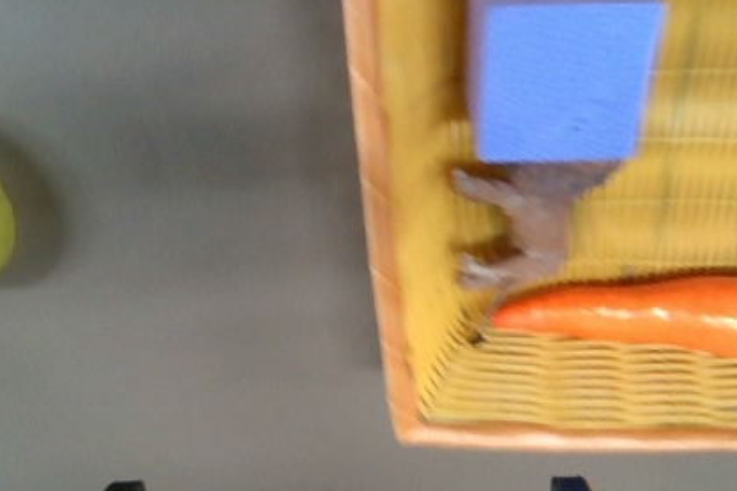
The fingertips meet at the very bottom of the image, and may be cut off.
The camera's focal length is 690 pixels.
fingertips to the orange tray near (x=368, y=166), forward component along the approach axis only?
0.107 m
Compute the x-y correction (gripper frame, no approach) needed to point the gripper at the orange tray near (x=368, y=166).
right by 0.001 m and up by 0.076 m
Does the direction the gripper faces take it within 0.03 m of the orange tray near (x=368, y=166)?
no
